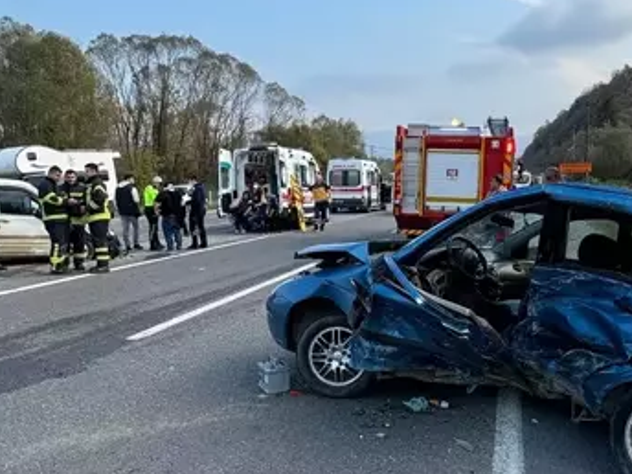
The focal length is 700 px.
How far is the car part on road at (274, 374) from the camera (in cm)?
535.9
